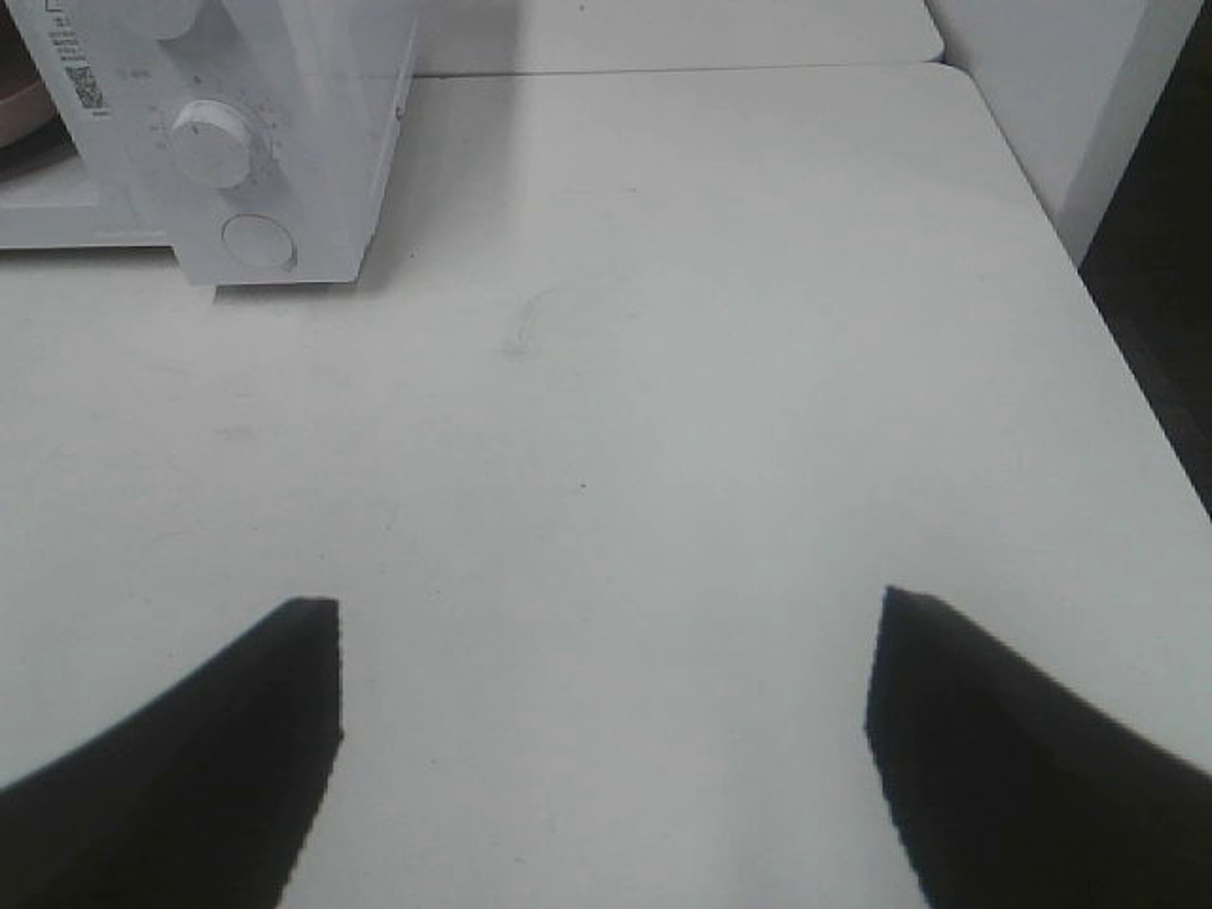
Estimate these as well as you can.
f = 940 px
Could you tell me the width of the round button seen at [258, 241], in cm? Close to 3.6 centimeters.
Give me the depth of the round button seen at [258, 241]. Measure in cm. 49.8 centimeters.
